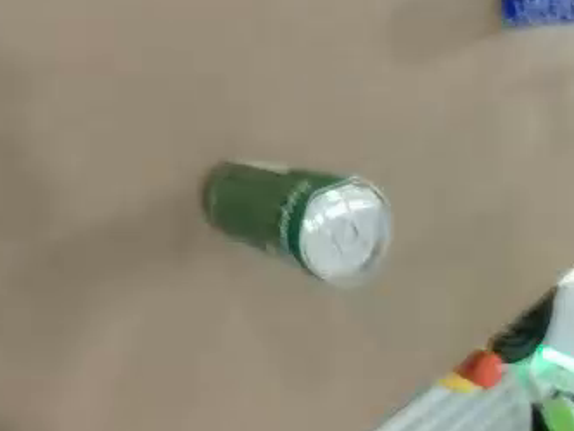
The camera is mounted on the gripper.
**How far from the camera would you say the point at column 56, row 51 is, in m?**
~0.353m

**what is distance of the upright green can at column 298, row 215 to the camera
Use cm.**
~29.8cm

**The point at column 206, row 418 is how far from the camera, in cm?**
~42.1cm

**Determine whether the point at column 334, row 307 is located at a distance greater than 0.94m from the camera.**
No

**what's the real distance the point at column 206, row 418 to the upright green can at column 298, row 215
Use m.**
~0.197m

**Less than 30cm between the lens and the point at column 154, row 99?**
No

